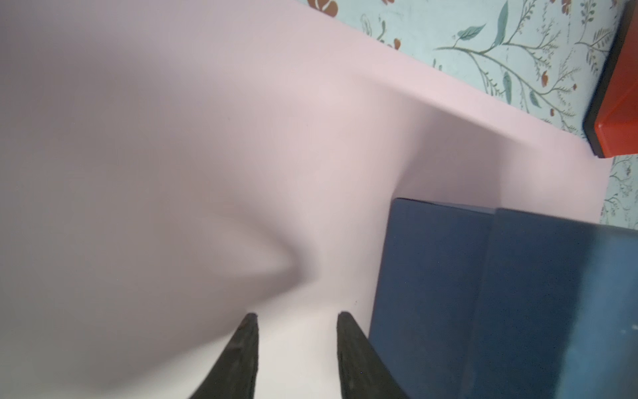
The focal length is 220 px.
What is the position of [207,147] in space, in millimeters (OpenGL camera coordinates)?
(-36, 17, -84)

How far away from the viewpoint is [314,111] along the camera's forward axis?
0.323 ft

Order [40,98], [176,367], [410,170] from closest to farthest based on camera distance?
[40,98] < [176,367] < [410,170]

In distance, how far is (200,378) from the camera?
3.70 inches

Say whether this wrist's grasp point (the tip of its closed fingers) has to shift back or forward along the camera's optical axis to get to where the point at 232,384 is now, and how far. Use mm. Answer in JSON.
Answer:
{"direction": "back", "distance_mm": 35}

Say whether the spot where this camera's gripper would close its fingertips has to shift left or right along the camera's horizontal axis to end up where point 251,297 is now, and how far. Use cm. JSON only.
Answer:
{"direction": "left", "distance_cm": 2.3}

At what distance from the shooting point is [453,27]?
12.8 cm

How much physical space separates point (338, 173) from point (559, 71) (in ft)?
0.709

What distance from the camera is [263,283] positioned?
0.325 feet

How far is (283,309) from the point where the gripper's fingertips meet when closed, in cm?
1.3

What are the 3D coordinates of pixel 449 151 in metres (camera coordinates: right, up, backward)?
(0.090, 0.027, -0.137)

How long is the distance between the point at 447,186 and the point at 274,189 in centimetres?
11.1

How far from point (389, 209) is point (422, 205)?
2.0 centimetres

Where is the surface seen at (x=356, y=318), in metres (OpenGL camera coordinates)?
(0.029, -0.063, -0.123)

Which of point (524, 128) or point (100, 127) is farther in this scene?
point (524, 128)

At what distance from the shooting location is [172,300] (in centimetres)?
8.6

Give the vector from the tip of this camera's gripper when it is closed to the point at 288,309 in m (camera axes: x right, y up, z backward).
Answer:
(-0.007, 0.001, -0.010)

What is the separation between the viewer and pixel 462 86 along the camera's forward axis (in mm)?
136

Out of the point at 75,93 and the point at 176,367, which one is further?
the point at 176,367

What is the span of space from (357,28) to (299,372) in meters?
0.159

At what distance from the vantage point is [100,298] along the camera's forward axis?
7.7cm

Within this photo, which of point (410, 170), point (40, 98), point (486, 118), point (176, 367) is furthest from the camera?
point (486, 118)

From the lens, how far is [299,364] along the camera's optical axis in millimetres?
112

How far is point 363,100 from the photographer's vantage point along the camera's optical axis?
0.108m

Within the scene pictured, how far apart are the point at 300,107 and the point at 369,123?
1.47 inches

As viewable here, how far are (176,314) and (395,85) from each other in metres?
0.140

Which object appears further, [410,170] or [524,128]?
[524,128]
